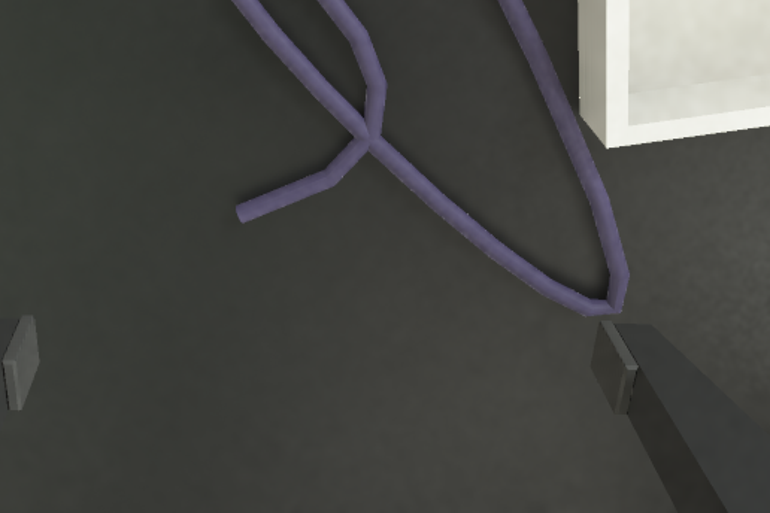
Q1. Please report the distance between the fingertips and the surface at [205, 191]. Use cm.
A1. 12.2 cm

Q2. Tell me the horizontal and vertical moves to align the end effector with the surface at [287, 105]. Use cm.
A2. 0.4 cm to the left, 0.2 cm up

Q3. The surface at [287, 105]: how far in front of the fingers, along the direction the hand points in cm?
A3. 11.5 cm

